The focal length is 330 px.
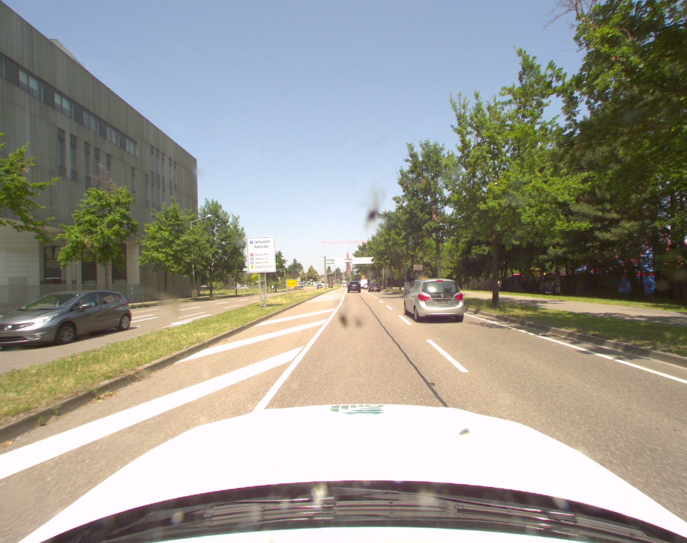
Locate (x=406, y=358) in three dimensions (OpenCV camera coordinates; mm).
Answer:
(1238, 1664, 6357)

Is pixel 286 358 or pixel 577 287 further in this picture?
pixel 577 287

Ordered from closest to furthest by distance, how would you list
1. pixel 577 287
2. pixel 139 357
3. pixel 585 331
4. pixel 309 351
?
pixel 139 357 < pixel 309 351 < pixel 585 331 < pixel 577 287

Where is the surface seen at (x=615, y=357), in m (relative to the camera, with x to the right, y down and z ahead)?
(5.04, 1.57, 5.95)

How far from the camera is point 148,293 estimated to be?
143 ft

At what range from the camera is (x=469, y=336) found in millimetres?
8391

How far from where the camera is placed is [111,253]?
26521 millimetres

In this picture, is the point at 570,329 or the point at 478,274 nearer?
the point at 570,329

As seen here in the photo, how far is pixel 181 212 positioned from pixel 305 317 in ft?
96.6

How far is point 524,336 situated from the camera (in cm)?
841

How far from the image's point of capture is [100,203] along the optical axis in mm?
25761

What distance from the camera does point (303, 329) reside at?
1030 centimetres

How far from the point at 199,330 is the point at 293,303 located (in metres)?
11.4

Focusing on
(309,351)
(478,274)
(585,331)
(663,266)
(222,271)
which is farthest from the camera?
(222,271)

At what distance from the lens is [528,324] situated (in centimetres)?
1016

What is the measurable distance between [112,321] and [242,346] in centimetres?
659

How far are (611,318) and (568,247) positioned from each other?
14.8 metres

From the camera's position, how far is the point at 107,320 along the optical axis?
1119 centimetres

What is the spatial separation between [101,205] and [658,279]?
132ft

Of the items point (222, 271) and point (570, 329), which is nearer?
point (570, 329)

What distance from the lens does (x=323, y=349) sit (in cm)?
735

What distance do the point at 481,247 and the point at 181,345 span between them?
32943 millimetres

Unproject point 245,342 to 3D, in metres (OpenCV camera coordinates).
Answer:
(-2.47, 1.77, 8.41)
